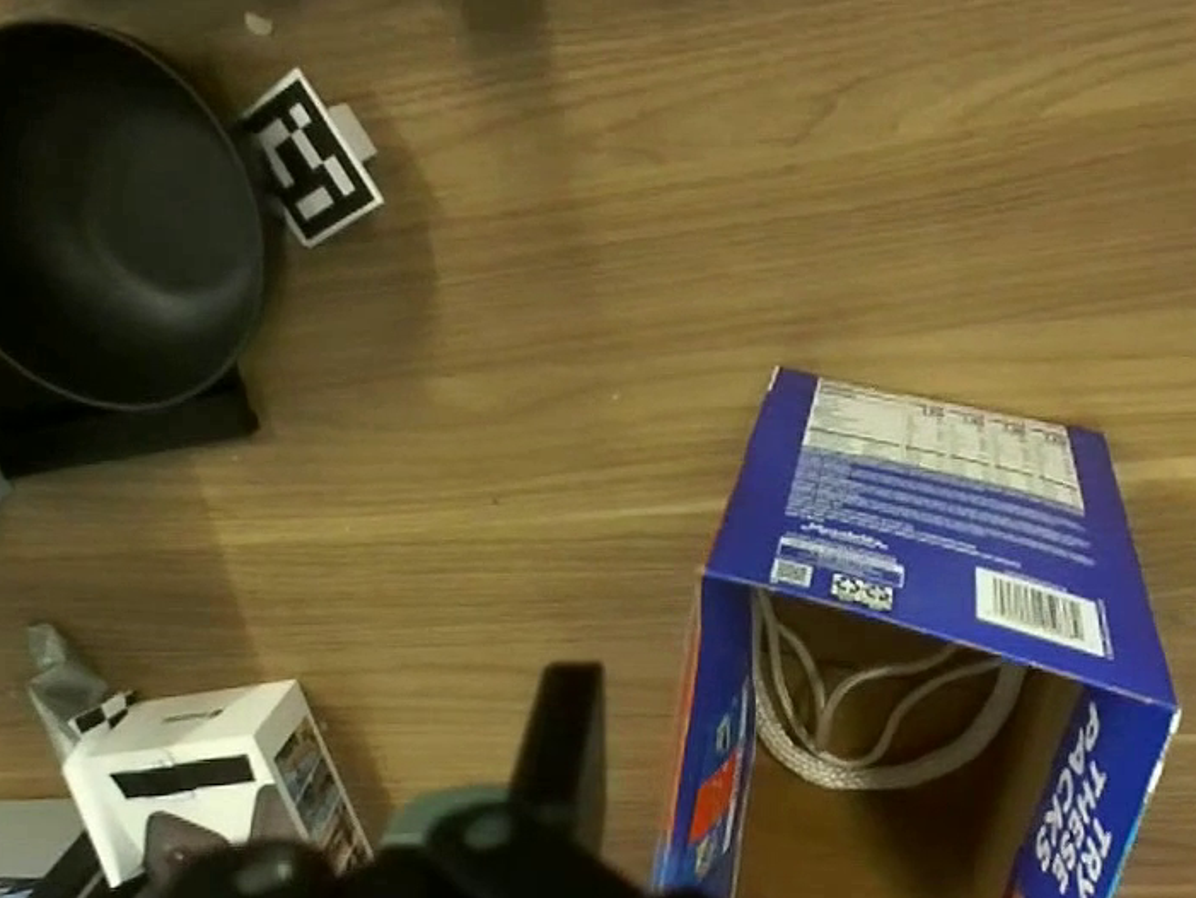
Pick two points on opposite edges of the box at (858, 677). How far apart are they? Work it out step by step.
Real size: about 16.3 cm
Edges: (690, 643), (1167, 740)
Apparent size = sqrt((1167 - 690)^2 + (740 - 643)^2) = 487 px
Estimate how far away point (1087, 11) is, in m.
0.52
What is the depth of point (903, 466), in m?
0.52
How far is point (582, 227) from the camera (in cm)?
59.6
